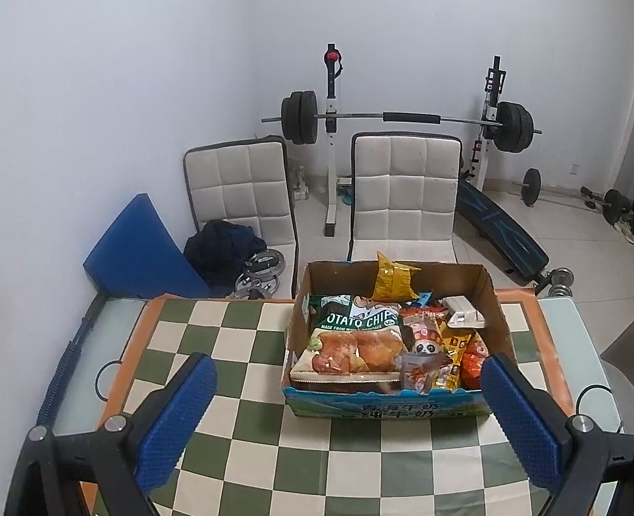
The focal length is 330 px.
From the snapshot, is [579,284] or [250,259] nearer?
[250,259]

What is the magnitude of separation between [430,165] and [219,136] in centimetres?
94.5

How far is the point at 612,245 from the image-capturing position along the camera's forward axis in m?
1.643

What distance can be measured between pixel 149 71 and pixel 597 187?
323.2cm

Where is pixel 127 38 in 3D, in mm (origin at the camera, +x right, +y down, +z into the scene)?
(-560, -617, 643)

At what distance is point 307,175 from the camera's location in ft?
7.618

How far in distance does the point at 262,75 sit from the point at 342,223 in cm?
110.9

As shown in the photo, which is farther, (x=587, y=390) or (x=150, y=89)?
(x=150, y=89)

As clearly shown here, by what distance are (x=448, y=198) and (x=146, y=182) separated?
1.026 m

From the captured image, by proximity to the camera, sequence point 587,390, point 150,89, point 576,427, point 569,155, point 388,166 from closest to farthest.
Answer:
point 576,427 < point 587,390 < point 150,89 < point 388,166 < point 569,155

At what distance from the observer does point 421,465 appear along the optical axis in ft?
1.270

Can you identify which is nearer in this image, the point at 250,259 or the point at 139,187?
the point at 139,187

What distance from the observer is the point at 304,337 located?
53.6cm

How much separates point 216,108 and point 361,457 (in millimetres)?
1427

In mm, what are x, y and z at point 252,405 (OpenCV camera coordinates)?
(-111, 243, 490)

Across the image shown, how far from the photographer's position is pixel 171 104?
3.137ft

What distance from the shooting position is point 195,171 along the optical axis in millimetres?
1112

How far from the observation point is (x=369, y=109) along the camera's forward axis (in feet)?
6.322

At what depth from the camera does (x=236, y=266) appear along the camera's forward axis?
1.120 meters

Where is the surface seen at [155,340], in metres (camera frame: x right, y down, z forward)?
(-0.341, 0.170, 0.600)

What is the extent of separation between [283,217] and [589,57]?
95.33 inches

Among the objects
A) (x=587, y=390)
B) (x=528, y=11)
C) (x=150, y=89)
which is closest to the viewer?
(x=587, y=390)

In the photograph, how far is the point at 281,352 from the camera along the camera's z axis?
564mm
